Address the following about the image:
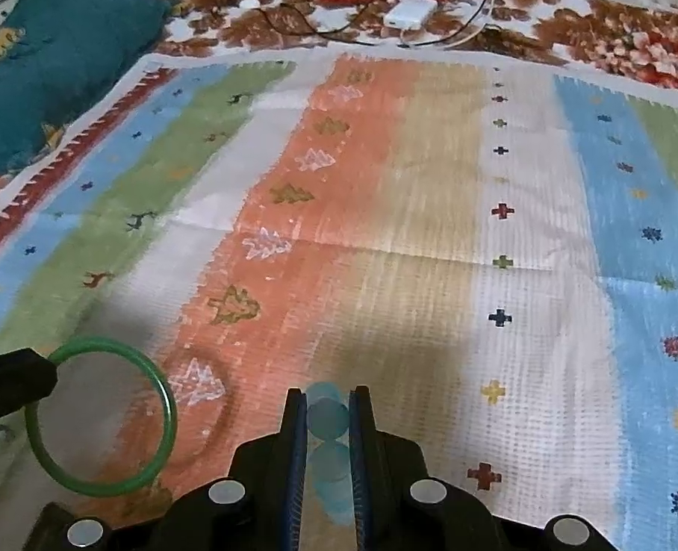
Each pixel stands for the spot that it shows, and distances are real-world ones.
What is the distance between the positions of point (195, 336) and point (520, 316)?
0.757ft

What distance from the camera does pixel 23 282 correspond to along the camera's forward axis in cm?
37.7

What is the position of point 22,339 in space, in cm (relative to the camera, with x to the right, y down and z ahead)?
(-27.4, 5.2, 32.6)

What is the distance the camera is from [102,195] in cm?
46.2

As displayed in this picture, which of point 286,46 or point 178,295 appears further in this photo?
point 286,46

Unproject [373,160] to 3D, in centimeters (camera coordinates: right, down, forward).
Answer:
(3.5, -11.6, 45.2)

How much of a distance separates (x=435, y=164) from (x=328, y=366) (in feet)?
0.80

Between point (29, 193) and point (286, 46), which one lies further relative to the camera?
point (286, 46)

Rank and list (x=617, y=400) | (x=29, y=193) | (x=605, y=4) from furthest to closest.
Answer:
(x=605, y=4) → (x=29, y=193) → (x=617, y=400)

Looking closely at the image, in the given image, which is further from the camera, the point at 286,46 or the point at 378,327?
the point at 286,46

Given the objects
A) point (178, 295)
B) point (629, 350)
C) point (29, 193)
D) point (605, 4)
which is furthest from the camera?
point (605, 4)

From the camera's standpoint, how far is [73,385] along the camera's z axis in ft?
0.95

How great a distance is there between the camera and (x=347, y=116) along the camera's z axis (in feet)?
1.70

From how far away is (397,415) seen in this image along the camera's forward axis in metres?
0.26

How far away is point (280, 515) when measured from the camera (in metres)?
0.07

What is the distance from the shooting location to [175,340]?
315mm

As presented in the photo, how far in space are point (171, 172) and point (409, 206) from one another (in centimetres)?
26.3

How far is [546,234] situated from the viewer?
0.35m

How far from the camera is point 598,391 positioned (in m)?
0.25

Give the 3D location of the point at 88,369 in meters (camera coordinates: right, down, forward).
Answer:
(-0.186, 0.068, 0.300)

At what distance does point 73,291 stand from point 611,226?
479 mm

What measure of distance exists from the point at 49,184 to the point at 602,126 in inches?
27.58

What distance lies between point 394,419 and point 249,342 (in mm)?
113
